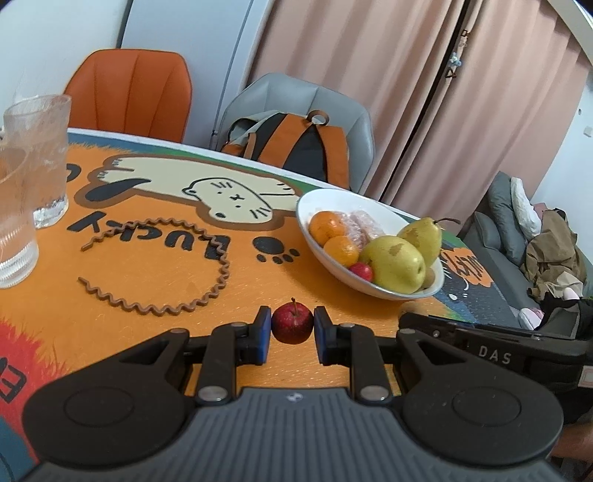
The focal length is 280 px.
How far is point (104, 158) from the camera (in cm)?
34.1
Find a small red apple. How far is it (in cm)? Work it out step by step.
Location: (361, 270)
Edges: (352, 264), (373, 276)
Apparent size = √((373 - 352)² + (276 - 264)²) = 24 px
True size ≈ 2.4 cm
Depth = focal length × true size / apparent size = 280 × 2.4 / 24 = 28.0 cm
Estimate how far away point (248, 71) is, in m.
1.220
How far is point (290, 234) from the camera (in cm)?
34.1
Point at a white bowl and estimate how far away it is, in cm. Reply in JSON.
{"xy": [320, 200], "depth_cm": 36.6}
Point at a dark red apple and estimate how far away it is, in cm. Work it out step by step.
Location: (293, 318)
Edges: (276, 339), (307, 308)
Apparent size = √((307 - 276)² + (339 - 308)²) = 44 px
True size ≈ 2.2 cm
Depth = focal length × true size / apparent size = 280 × 2.2 / 44 = 14.0 cm
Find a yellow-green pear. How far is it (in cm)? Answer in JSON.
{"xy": [398, 265], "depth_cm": 25.8}
